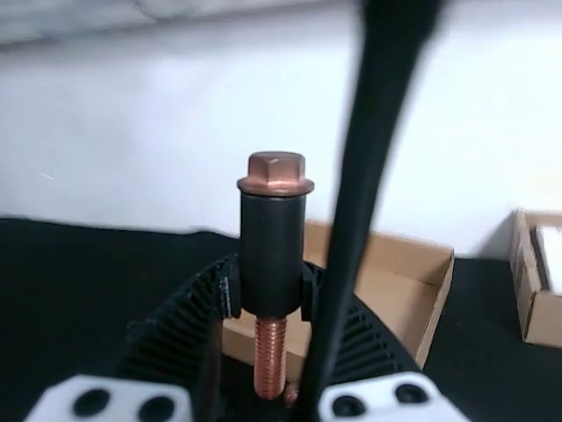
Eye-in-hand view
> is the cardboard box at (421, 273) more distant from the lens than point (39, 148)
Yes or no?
no
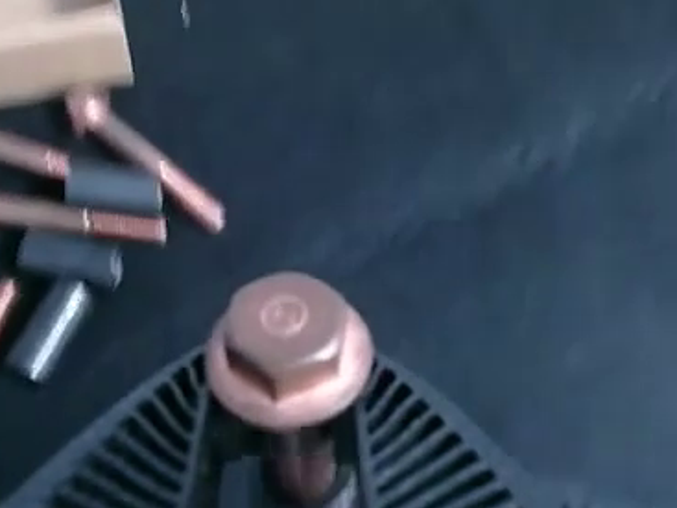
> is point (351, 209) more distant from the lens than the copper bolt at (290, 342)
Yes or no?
yes
